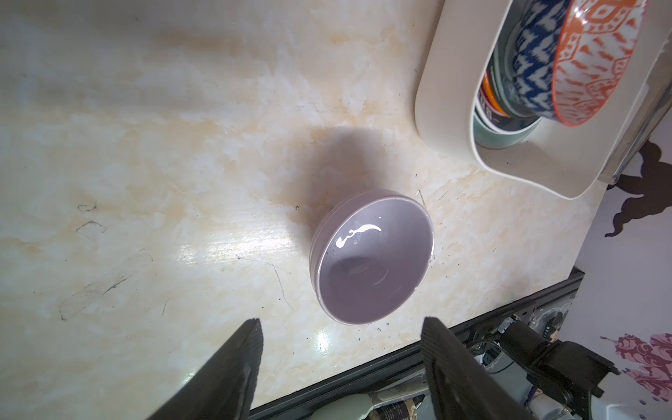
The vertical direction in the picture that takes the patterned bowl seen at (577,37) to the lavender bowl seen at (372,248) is down.
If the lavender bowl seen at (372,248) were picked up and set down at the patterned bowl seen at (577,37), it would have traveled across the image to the right.
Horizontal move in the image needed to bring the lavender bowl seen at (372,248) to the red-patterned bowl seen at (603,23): right.
